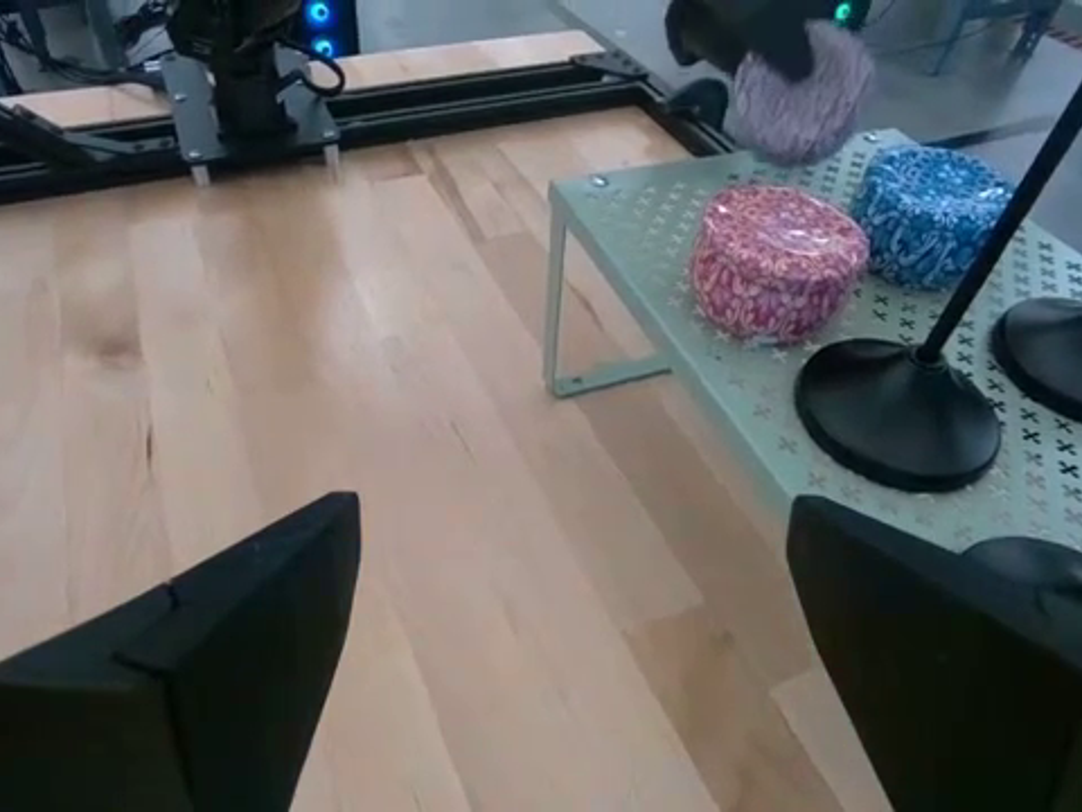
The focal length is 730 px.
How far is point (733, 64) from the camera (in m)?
0.363
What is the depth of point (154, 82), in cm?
68.1
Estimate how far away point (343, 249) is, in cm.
53.8
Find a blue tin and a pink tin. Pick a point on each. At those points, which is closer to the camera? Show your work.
Blue tin: at (934, 204), depth ≈ 29.3 cm
Pink tin: at (778, 253), depth ≈ 26.0 cm
Depths: 26.0 < 29.3
Answer: pink tin
